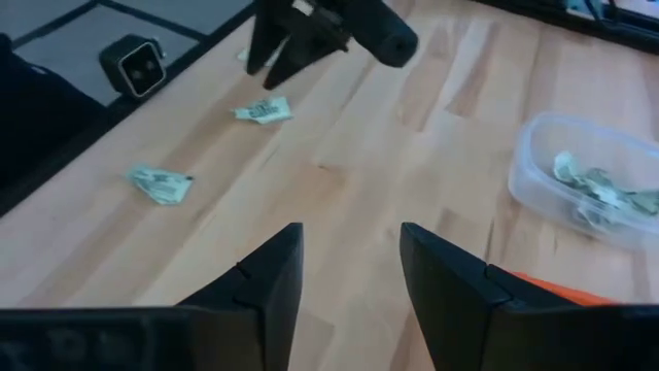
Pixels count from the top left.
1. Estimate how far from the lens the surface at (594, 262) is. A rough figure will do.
0.28 m
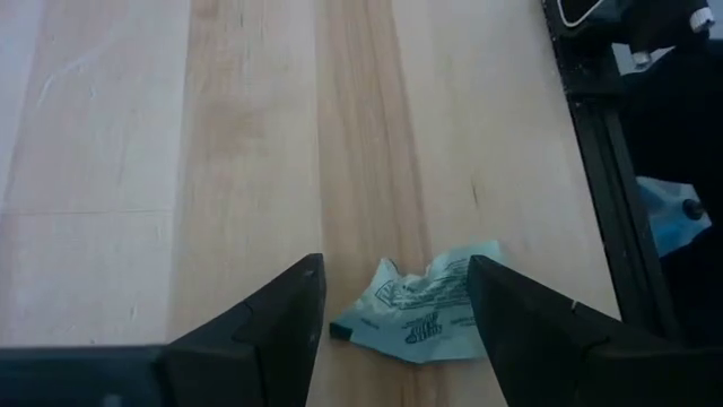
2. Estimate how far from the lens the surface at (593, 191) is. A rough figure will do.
0.13 m
